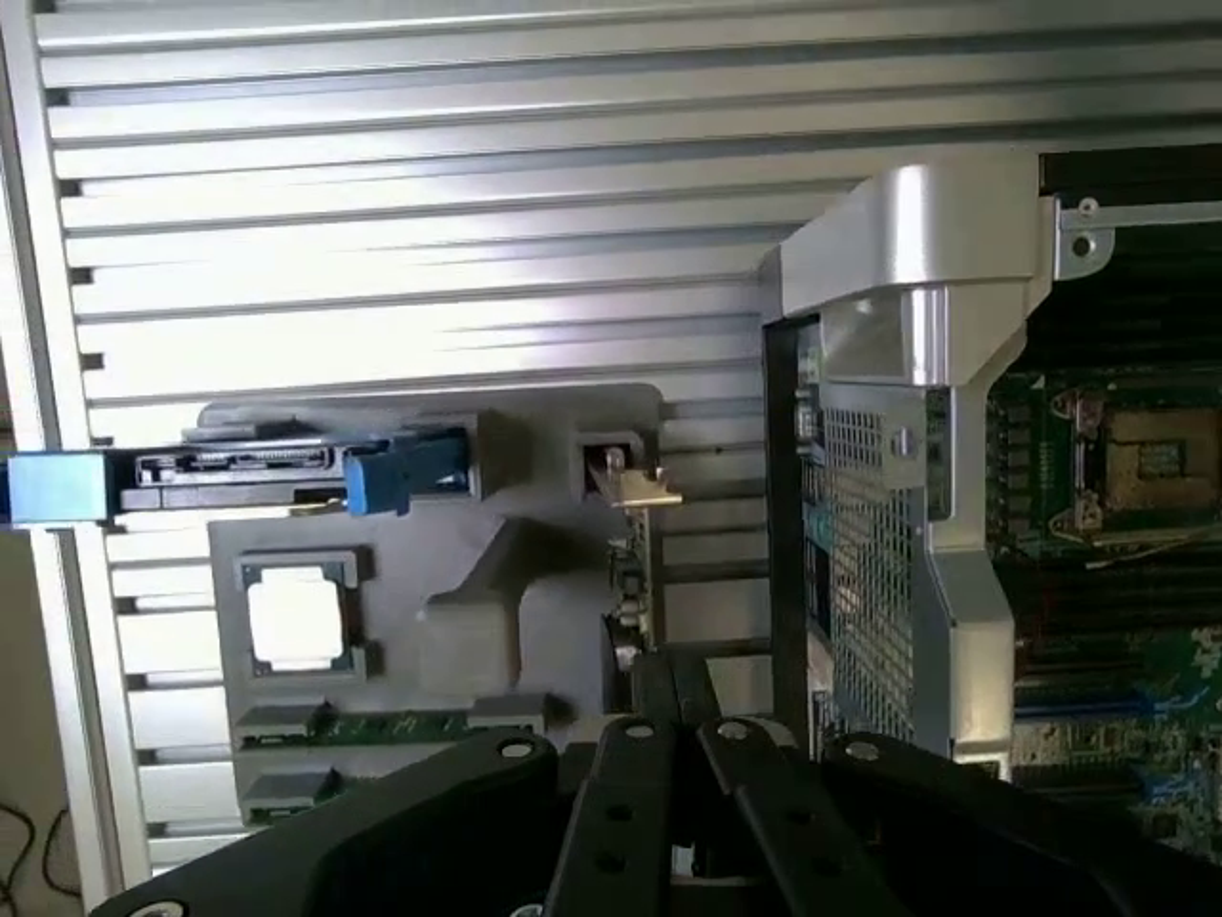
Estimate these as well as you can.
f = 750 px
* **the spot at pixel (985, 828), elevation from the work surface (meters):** 0.276
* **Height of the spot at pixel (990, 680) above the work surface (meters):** 0.168
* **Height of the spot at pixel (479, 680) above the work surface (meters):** 0.144
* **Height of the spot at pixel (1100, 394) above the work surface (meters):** 0.017
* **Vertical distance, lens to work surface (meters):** 0.358
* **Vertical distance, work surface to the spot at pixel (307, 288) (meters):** 0.000
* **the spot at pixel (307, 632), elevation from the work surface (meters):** 0.022
